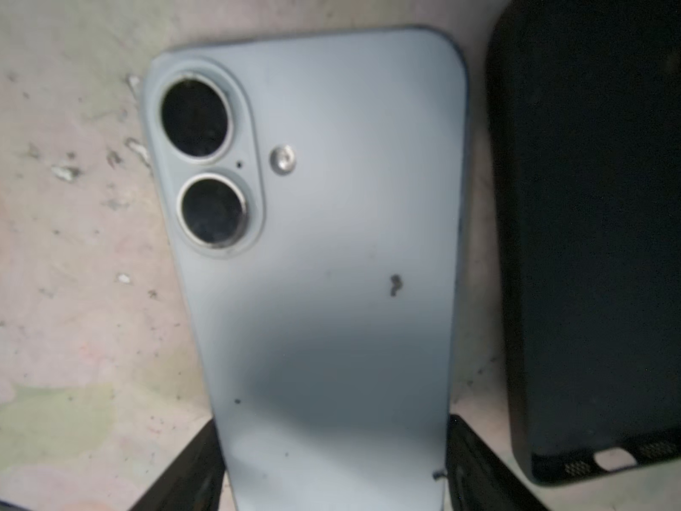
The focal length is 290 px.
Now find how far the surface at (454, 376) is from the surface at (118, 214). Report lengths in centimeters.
The surface at (118, 214) and the surface at (454, 376) are 11.3 cm apart.

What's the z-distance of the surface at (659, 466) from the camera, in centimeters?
The range from the camera to the surface at (659, 466) is 12.5 cm.

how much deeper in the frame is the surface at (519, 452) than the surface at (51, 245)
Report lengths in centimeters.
Along the depth axis, the surface at (519, 452) lies beyond the surface at (51, 245) by 3.7 cm.

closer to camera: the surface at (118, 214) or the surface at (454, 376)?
In the depth comparison of the surface at (118, 214) and the surface at (454, 376), the closer one is the surface at (118, 214).

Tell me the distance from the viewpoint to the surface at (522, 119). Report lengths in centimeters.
The surface at (522, 119) is at a depth of 7.3 cm.

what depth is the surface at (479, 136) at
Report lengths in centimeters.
The surface at (479, 136) lies at roughly 7.5 cm from the camera.

